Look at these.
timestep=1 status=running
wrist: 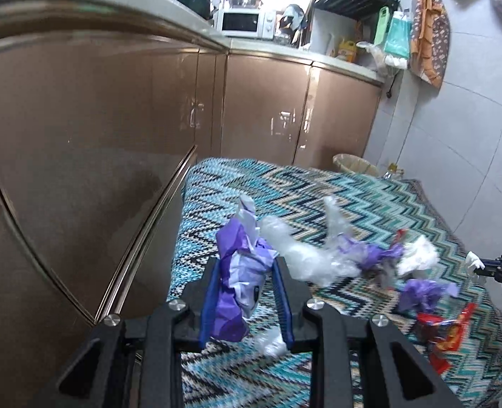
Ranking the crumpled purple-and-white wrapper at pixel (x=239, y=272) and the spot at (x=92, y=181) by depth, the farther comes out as the spot at (x=92, y=181).
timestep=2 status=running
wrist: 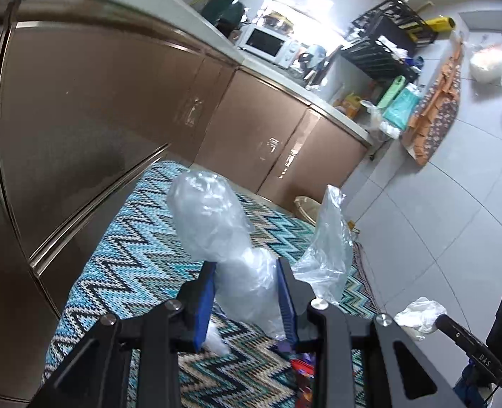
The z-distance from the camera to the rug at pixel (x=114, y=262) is twenty-four centimetres.
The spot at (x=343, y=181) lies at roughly one hundred thirty-two centimetres from the camera.
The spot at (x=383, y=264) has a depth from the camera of eighty-nine centimetres.
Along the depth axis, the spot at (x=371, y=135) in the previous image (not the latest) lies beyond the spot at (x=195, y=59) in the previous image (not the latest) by sixty-nine centimetres.
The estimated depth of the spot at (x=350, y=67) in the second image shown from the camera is one hundred thirty-nine centimetres.
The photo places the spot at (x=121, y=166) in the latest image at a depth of forty-one centimetres.
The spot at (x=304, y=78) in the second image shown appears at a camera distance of one hundred forty-two centimetres.
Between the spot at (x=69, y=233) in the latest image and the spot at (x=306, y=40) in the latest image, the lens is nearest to the spot at (x=69, y=233) in the latest image.
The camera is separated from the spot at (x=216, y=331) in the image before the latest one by ten centimetres.
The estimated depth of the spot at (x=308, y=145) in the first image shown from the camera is one hundred twenty-six centimetres.
